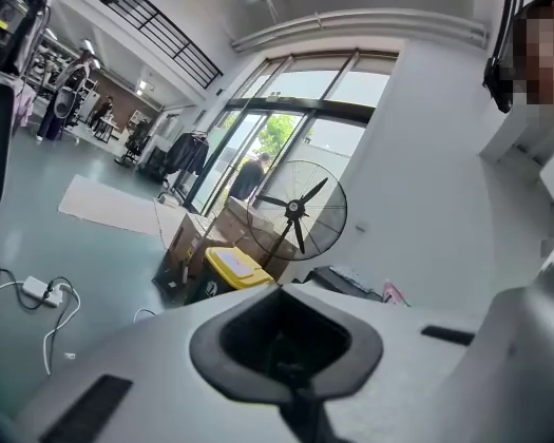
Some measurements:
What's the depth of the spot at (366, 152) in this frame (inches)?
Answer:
It's 51.9 in away.
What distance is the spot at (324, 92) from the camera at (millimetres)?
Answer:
About 2047 mm from the camera.
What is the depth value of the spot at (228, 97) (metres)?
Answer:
3.333 m, roughly.
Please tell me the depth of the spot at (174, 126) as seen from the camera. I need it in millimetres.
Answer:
Close to 3561 mm.
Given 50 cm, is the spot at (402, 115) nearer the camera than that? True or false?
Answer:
false
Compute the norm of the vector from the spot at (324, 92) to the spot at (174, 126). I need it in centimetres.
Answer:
About 400.0 cm apart.
